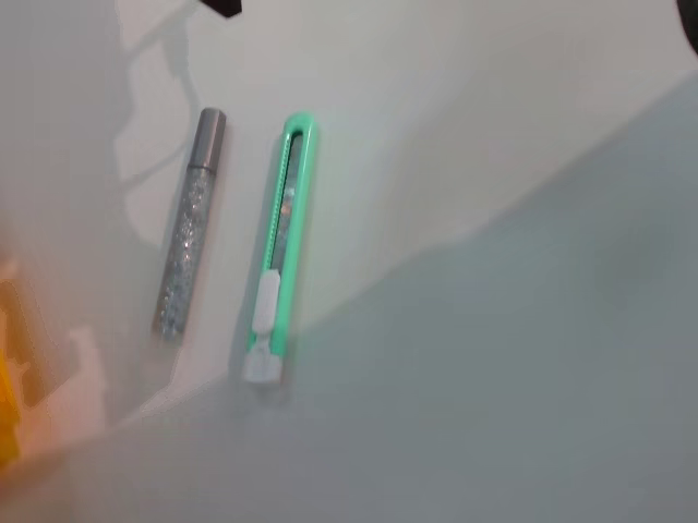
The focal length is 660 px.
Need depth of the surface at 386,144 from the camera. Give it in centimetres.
29.7 centimetres
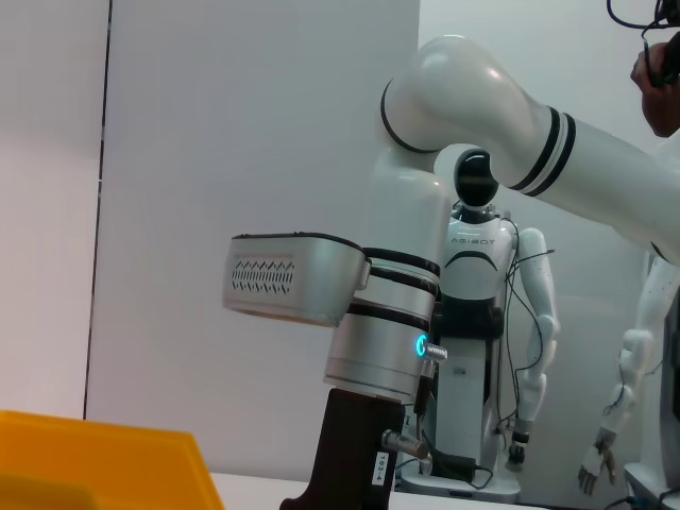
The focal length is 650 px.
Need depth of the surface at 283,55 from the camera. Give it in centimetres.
82.3 centimetres
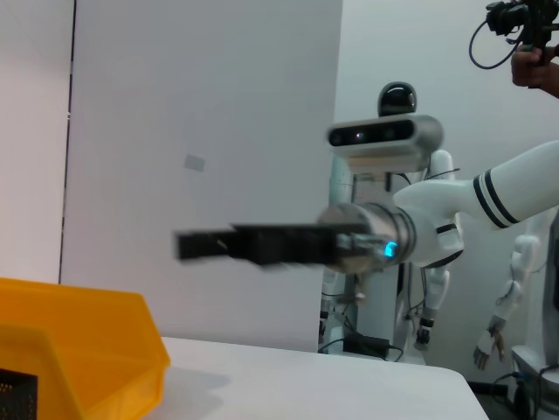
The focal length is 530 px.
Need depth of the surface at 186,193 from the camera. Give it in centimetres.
79.2 centimetres
